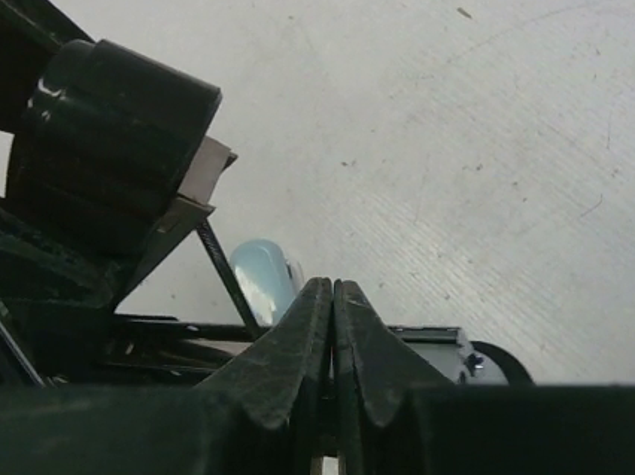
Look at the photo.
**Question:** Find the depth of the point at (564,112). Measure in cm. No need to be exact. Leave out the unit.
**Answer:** 35

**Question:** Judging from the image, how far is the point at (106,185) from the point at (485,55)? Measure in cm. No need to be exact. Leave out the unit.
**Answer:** 33

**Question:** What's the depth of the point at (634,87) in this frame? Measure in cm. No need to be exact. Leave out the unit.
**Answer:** 34

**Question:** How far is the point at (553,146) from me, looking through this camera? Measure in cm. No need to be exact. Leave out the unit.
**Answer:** 35

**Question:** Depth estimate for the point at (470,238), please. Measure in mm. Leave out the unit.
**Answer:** 344

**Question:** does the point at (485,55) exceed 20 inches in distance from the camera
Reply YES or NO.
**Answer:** NO

